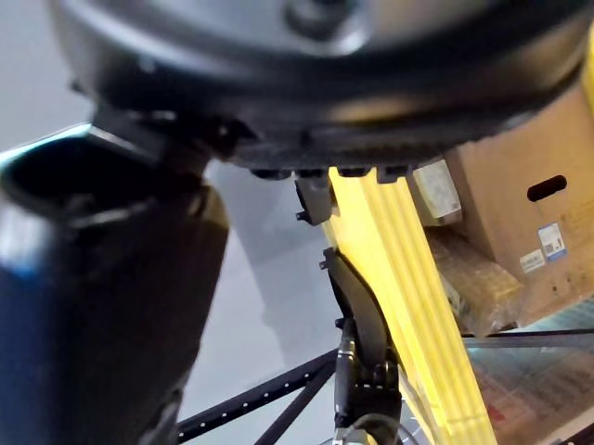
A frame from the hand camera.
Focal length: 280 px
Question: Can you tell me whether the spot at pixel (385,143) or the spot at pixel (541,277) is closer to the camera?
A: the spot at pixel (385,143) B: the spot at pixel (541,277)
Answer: A

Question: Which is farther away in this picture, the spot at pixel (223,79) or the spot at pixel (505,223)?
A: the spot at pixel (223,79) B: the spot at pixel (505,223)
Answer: B

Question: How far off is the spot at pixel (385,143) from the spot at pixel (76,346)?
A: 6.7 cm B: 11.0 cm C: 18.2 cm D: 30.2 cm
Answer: A

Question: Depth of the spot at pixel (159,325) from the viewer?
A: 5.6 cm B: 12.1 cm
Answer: A

